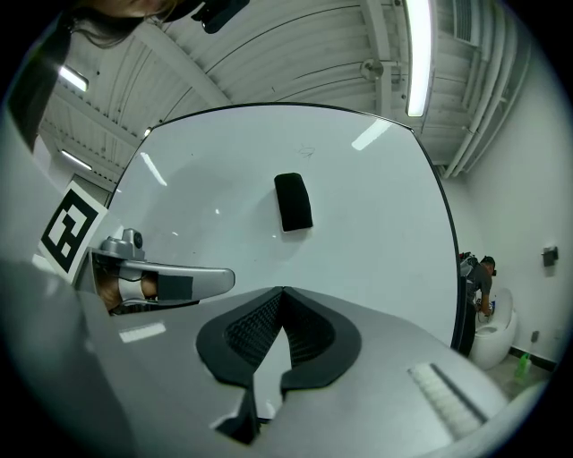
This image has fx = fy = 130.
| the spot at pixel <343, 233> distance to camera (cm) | 24 |
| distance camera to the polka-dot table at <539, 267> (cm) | can't see any polka-dot table |
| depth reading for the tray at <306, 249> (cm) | not found |
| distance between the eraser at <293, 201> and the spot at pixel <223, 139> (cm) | 27 |
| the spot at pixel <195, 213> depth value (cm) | 25 |
